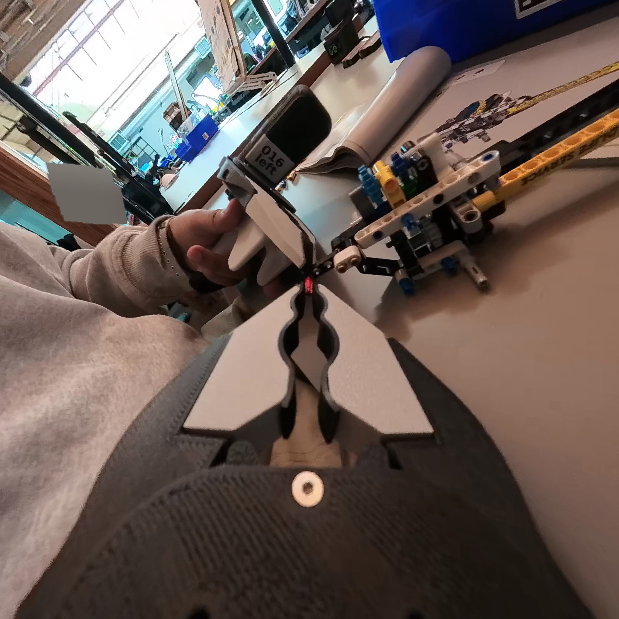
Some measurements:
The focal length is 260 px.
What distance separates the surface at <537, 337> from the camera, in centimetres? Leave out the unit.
10.3
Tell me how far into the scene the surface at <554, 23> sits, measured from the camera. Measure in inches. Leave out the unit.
8.0
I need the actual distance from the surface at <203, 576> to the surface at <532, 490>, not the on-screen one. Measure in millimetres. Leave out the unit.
98
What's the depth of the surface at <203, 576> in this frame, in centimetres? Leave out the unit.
4.0
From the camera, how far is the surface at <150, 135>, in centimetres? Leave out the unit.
467.1
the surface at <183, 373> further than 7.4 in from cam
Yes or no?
No
